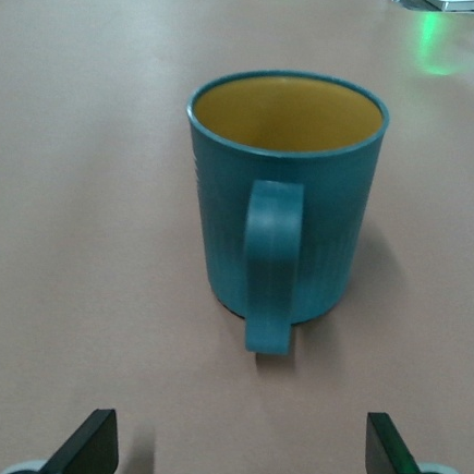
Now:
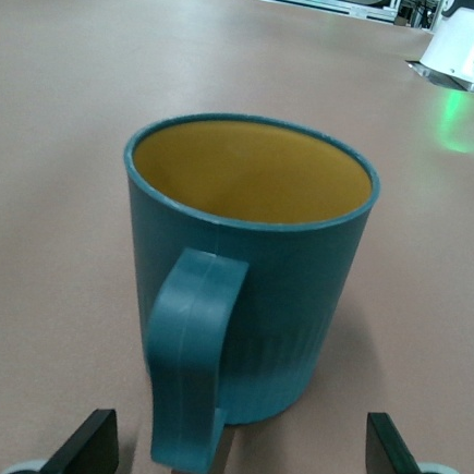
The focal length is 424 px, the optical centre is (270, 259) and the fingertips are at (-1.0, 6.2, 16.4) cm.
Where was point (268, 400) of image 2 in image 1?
[319, 299]
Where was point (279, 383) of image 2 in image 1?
[327, 283]
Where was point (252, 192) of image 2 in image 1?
[277, 137]
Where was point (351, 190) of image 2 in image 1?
[365, 119]
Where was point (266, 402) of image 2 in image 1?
[318, 301]
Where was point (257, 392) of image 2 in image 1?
[312, 292]
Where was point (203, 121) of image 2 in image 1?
[234, 80]
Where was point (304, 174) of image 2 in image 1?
[320, 113]
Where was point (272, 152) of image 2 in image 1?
[292, 97]
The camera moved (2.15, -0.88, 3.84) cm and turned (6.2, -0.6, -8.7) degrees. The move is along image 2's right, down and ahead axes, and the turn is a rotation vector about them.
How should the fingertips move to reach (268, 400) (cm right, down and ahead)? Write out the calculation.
Same point in image 1: (319, 299)
Lens distortion: small
Corrected for the turn = (319, 299) rotated by (-6.2, 0.6, 8.7) degrees = (314, 353)
Disparity in y = 353 − 400 = -47 px
Pixels from centre = 353 − 259 = 94 px
Depth = (focal length × move down − pixels from centre × move ahead) ÷ disparity = (424 × (-0.88) − 94 × 3.84) ÷ (-47) = (-373.12 − 360.96) ÷ (-47) = -734.08 ÷ (-47) = 15.6 cm
Right of the camera = (x − centre x) × depth ÷ focal length = (268 − 270) × 15.6 ÷ 424 = -0.1 cm
Down from the camera = (y − centre y) × depth ÷ focal length = (400 − 259) × 15.6 ÷ 424 = 5.2 cm
Offset = (right, down, depth) − fingertips = (-0.1, 5.2, 15.6) − (-1.0, 6.2, 16.4) = (0.9, -1.0, -0.8) cm
If I closed now, would that point be between the fingertips? maybe
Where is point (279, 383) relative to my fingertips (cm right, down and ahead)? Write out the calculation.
Same point in image 1: (327, 283)
Lens distortion: small
Corrected for the turn = (327, 283) rotated by (-6.2, 0.6, 8.7) degrees = (324, 338)
Disparity in x = 324 − 279 = 45 px
Pixels from centre = 324 − 270 = 54 px
Depth = (focal length × move right − pixels from centre × move ahead) ÷ disparity = (424 × 2.15 − 54 × 3.84) ÷ 45 = (911.6 − 207.36) ÷ 45 = 704.24 ÷ 45 = 15.6 cm
Right of the camera = (x − centre x) × depth ÷ focal length = (279 − 270) × 15.6 ÷ 424 = 0.3 cm
Down from the camera = (y − centre y) × depth ÷ focal length = (383 − 259) × 15.6 ÷ 424 = 4.6 cm
Offset = (right, down, depth) − fingertips = (0.3, 4.6, 15.6) − (-1.0, 6.2, 16.4) = (1.3, -1.6, -0.8) cm
If I closed now, would that point be between the fingertips? maybe
